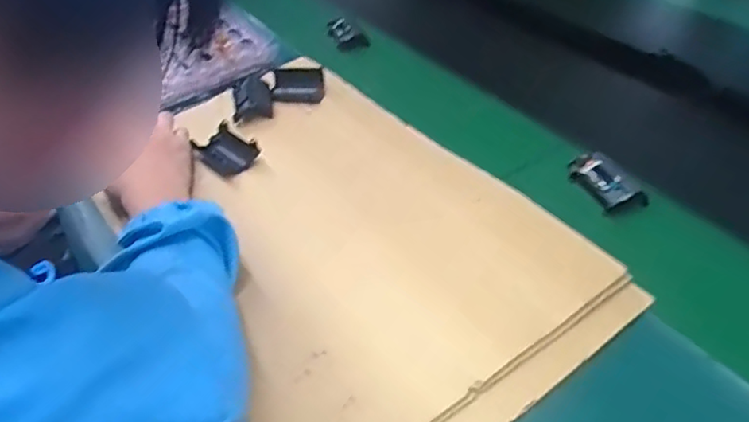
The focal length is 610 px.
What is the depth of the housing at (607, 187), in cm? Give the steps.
Edge pixels: (577, 156), (633, 208)
Real size ≈ 7.2 cm
Size in the image = √((633 − 577)² + (208 − 156)²) = 76 px
Distance = focal length × real size / size in the image = 610 × 7.2 / 76 = 57.8 cm
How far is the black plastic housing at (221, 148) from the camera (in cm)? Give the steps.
Edge pixels: (190, 140), (239, 173)
Real size ≈ 6.3 cm
Size in the image = √((239 − 190)² + (173 − 140)²) = 59 px
Distance = focal length × real size / size in the image = 610 × 6.3 / 59 = 65.1 cm
